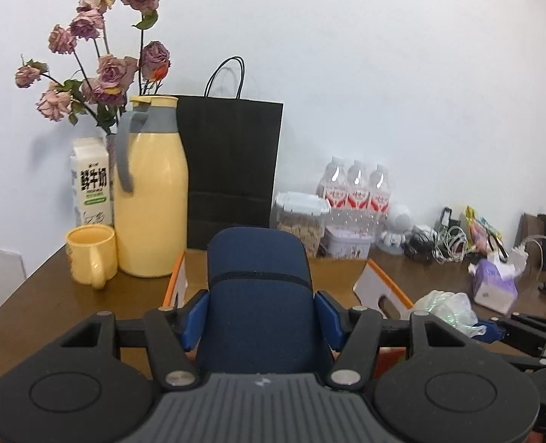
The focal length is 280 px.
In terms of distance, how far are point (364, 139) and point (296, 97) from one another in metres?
0.210

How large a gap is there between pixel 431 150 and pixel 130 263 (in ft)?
2.694

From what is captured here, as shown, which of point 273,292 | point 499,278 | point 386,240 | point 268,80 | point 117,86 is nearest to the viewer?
point 273,292

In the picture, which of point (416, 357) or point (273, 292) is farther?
point (273, 292)

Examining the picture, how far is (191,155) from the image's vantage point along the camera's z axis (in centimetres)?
56.4

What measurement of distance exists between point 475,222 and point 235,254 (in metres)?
0.925

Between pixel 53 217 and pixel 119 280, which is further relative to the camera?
pixel 53 217

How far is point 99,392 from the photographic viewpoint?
0.046m

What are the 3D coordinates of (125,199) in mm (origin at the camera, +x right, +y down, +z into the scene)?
(-243, -37, 420)

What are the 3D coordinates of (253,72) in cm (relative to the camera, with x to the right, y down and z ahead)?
(-4.6, -35.8, 61.4)

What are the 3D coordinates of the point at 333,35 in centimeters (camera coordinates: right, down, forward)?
(15.6, -47.3, 59.7)

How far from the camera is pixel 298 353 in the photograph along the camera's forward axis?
11.3 cm

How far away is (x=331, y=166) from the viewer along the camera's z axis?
0.695 meters

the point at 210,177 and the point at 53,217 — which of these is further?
the point at 53,217

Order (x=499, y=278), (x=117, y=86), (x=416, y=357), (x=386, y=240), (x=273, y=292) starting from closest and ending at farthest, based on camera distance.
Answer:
(x=416, y=357)
(x=273, y=292)
(x=117, y=86)
(x=499, y=278)
(x=386, y=240)

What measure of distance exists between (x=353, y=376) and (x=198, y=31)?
2.413 feet

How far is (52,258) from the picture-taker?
44.9 centimetres

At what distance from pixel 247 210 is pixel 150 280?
0.819 feet

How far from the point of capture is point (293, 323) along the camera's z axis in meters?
0.124

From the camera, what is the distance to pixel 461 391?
46mm

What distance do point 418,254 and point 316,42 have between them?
0.631 metres

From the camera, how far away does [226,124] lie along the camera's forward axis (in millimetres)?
549

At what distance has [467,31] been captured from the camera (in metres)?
0.603
